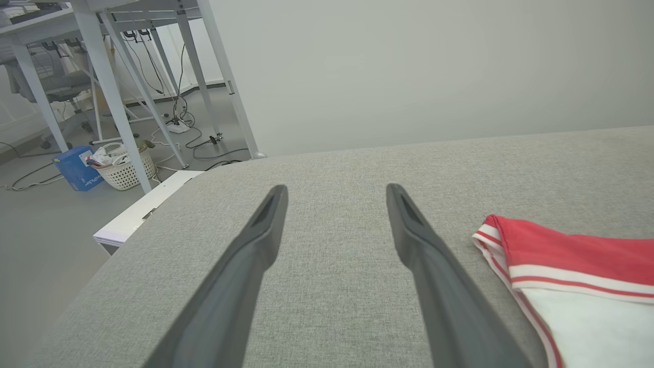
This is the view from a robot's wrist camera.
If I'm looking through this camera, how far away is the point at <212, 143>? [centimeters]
155.9 cm.
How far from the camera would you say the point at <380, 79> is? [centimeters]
About 57.4 cm.
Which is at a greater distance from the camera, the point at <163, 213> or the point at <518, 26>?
That's the point at <518, 26>.
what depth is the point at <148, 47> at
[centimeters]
About 217.2 cm.
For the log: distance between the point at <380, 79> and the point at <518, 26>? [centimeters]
approx 28.2 cm
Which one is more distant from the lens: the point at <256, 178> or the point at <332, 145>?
The point at <332, 145> is the more distant one.
